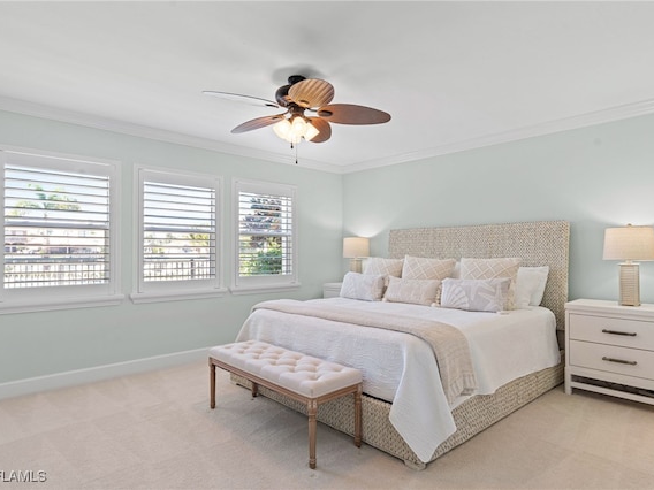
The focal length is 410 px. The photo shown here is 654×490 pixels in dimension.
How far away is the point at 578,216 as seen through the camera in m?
3.78

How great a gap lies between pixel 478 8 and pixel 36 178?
3.61 m

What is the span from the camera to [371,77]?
287 centimetres

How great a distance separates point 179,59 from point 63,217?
1.97 metres

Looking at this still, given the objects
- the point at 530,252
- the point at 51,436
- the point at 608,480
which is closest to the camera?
the point at 608,480

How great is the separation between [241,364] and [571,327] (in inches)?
103

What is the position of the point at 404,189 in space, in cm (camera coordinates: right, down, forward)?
(99, -71, 523)

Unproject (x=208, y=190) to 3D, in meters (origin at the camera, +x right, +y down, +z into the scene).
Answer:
(-1.31, -0.61, 4.63)

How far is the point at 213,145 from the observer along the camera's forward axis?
15.1ft

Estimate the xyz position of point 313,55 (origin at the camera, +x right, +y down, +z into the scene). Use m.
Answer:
(-0.08, -1.17, 2.54)

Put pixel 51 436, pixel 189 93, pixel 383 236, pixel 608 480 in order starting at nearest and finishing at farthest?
pixel 608 480 < pixel 51 436 < pixel 189 93 < pixel 383 236

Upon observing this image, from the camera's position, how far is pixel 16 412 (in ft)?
10.2

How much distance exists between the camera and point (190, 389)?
3581mm

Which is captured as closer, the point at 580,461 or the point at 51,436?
the point at 580,461

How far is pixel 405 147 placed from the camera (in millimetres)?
4838

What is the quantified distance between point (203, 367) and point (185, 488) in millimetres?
2198

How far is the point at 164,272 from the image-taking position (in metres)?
4.31

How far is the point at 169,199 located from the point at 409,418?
3277 millimetres

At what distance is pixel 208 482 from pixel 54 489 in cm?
76

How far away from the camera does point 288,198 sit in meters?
5.40

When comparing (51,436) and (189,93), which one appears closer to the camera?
(51,436)

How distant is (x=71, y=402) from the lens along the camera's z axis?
10.9 feet
